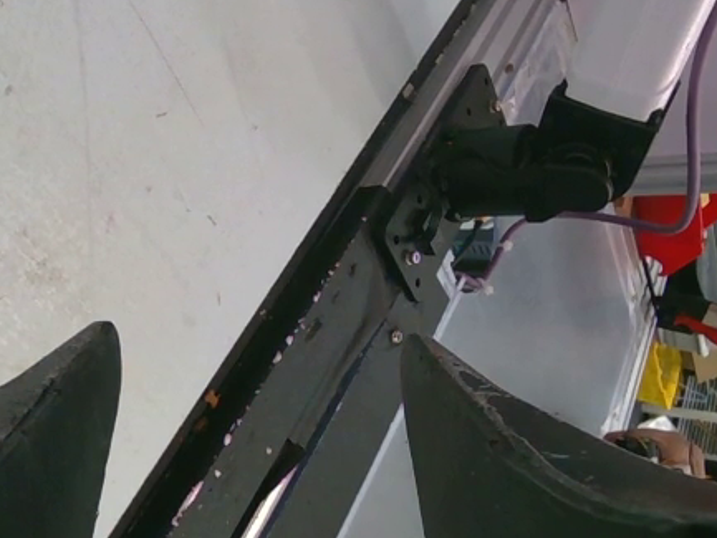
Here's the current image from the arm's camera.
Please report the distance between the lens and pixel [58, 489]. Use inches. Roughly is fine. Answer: 4 in.
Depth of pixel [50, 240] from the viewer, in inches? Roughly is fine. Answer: 11 in.
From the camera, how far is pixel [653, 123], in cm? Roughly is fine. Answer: 42 cm.
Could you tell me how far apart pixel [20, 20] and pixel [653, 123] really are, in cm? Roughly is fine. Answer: 34 cm.
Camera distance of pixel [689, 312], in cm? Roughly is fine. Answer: 103 cm.
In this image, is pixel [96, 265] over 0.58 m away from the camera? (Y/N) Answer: N.
